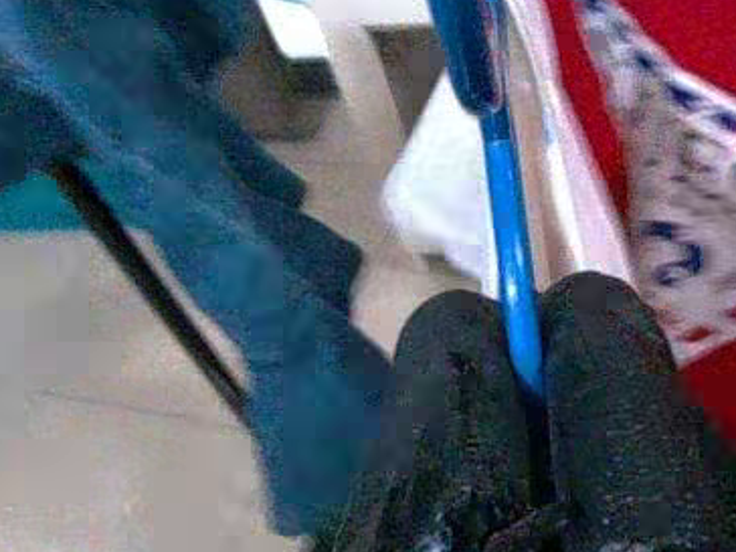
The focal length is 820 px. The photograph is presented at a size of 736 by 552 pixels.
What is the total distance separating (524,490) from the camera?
0.07m

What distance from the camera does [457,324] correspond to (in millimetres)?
84

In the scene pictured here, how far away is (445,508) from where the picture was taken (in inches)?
2.46

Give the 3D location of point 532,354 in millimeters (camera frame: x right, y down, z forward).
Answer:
(17, 8, 83)

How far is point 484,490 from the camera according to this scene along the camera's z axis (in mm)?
64

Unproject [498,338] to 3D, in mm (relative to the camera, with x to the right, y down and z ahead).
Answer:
(14, 6, 84)

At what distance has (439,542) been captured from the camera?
6.0cm

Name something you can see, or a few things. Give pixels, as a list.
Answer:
- blue hanger [498, 174]

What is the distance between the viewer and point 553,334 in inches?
3.24

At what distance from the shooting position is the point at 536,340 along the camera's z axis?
8.5 centimetres

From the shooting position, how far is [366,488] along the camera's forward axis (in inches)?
2.70
